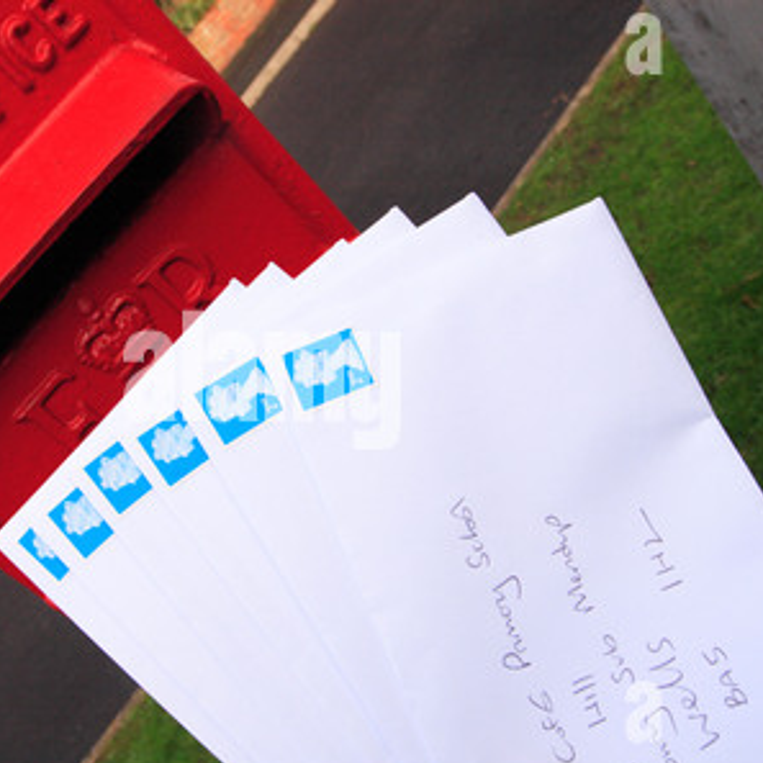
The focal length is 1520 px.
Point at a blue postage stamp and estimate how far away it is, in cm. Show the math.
Position in the image: (240, 402)
Edge pixels: (211, 422), (268, 378)
Span in pixels = √((268 − 211)² + (422 − 378)²) = 72 px
Actual span ≈ 2.4 cm
Distance from the camera = focal length × actual span / span in pixels = 1520 × 2.4 / 72 = 50.7 cm
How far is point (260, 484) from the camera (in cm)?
50.1
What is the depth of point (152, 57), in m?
0.609
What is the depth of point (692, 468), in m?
0.475
